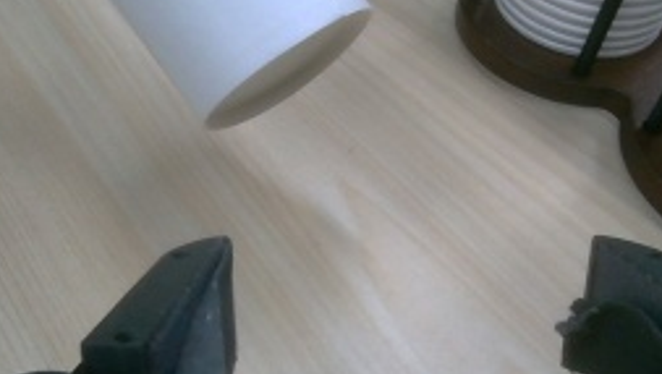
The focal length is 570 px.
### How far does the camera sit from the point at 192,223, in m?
approx. 0.198 metres

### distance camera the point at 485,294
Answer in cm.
approx. 18.0 centimetres

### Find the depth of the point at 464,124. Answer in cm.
approx. 22.9 centimetres

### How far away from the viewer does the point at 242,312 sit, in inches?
approx. 6.9 inches

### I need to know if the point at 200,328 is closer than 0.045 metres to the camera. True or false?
false

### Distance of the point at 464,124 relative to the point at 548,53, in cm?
approx. 4.9 centimetres

